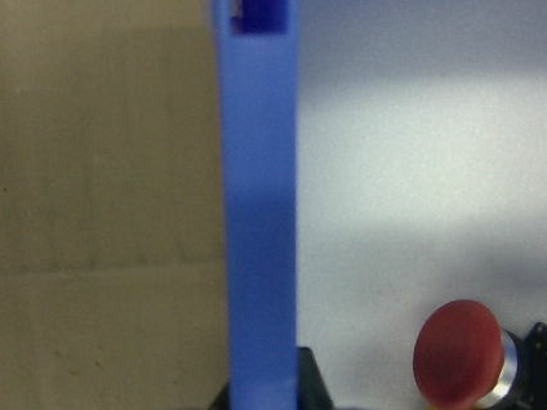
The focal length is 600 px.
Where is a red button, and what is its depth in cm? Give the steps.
Location: (459, 348)
Edges: (413, 356), (503, 356)
Size in pixels = 503 - 413 = 90 px
True size ~ 4.6 cm
Distance = focal length * true size / size in pixels = 600 * 4.6 / 90 = 30.7 cm
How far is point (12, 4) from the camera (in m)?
0.26
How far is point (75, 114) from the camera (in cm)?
27.1
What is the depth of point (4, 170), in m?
0.27
